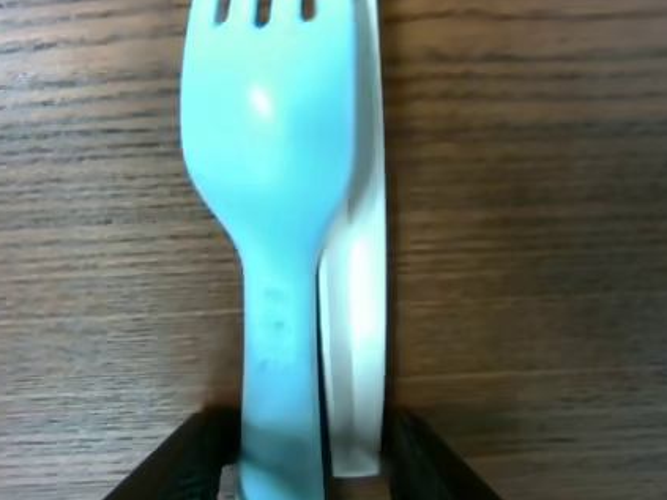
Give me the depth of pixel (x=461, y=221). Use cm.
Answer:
It's about 8.9 centimeters away.
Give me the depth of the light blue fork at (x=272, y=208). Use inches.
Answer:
3.0 inches from the camera.
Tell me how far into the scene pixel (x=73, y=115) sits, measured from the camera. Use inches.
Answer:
Around 3.2 inches.
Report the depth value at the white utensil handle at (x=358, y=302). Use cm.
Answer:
Around 8.7 centimeters.
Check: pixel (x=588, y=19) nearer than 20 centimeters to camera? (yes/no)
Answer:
Yes.
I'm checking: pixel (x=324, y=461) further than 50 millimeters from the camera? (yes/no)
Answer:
Yes.
